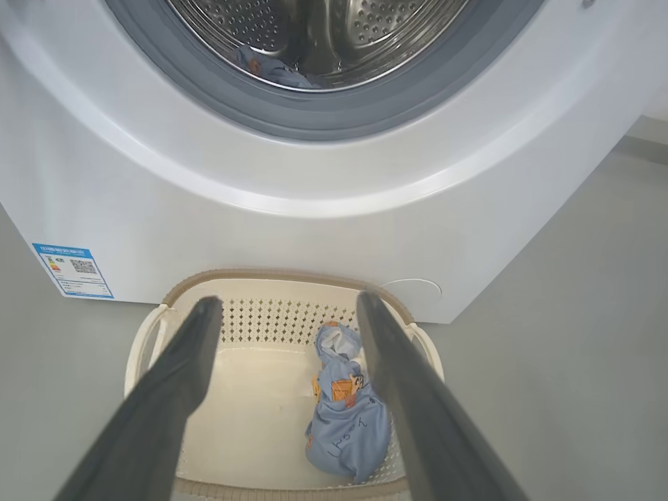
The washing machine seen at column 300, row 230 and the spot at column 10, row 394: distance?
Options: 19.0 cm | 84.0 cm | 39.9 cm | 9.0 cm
39.9 cm
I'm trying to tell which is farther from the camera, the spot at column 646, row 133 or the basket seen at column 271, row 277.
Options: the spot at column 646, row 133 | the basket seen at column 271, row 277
the spot at column 646, row 133
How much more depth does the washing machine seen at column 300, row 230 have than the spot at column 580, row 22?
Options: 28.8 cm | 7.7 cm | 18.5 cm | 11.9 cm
11.9 cm
